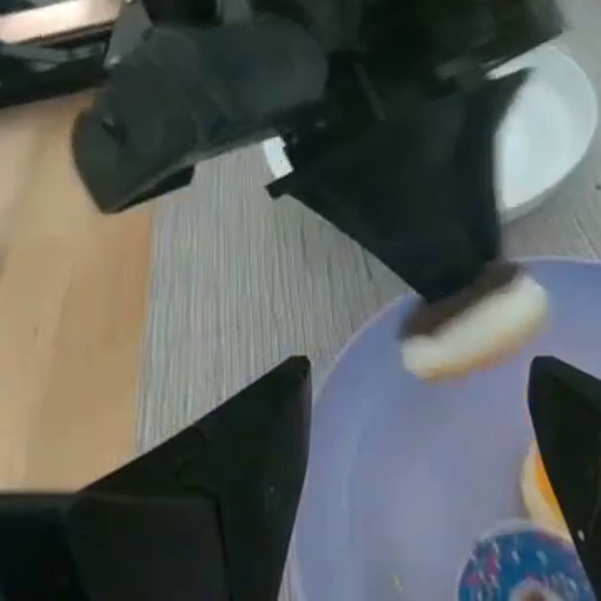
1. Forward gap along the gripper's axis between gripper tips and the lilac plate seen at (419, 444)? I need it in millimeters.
92
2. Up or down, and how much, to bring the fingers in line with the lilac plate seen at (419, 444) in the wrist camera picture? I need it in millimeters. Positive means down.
78
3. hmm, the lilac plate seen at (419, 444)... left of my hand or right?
right
